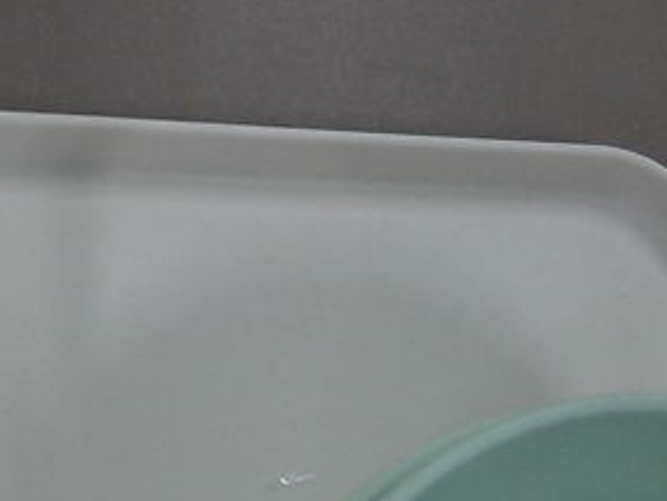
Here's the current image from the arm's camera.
Prompt: Pixel (216, 450) or pixel (452, 36), which one's closer?
Response: Pixel (216, 450).

Prompt: What's the camera's distance to pixel (111, 401)? (in m)
Response: Roughly 0.249 m.

Prompt: What is the Euclidean distance between pixel (452, 36) and pixel (111, 401)? (in m)
Response: Roughly 0.136 m.

